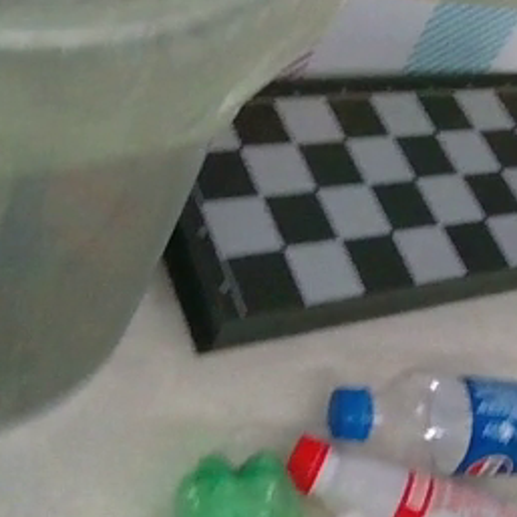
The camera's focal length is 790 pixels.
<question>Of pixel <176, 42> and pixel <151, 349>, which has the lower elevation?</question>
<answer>pixel <151, 349></answer>
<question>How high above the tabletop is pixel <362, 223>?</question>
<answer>approx. 1.6 inches</answer>
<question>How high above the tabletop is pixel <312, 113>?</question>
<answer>approx. 1.6 inches</answer>
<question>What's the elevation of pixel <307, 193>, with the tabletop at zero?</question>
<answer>approx. 1.6 inches</answer>
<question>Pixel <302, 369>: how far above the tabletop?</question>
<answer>approx. 0.0 inches</answer>
